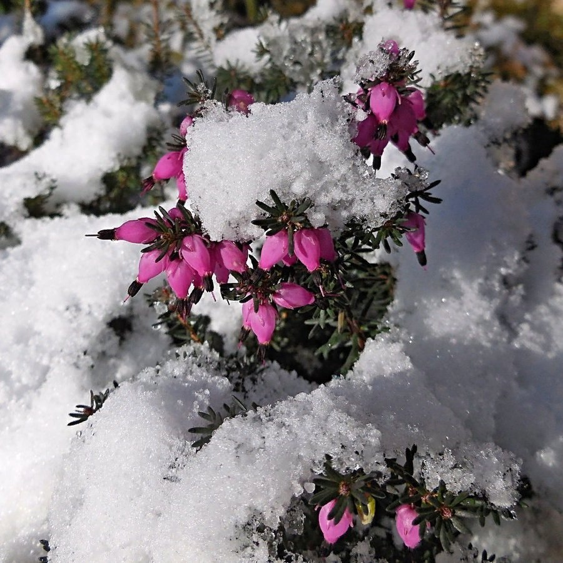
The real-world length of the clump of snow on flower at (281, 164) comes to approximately 3.1 cm.
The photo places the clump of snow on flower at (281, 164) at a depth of 10.6 cm.
